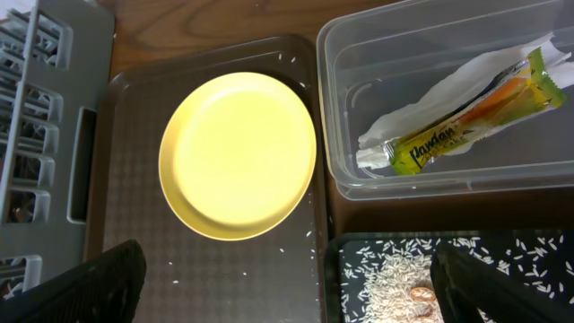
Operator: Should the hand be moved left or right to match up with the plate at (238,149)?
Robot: left
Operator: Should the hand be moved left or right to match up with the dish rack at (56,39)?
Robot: left
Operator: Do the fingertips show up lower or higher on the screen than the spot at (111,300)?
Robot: higher
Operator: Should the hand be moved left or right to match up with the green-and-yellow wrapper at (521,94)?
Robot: right
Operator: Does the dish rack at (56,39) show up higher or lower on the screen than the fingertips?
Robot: higher
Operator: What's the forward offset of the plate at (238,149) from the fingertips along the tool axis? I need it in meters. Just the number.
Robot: 0.236
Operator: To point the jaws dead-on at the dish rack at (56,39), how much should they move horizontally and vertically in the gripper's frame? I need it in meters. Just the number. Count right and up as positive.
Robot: -0.289, 0.059
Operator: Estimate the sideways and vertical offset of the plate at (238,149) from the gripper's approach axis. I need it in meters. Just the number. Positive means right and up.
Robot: -0.054, -0.056
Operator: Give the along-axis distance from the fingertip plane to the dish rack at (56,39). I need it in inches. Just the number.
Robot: 12.6
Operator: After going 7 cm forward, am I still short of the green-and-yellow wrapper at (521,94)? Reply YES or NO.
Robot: YES
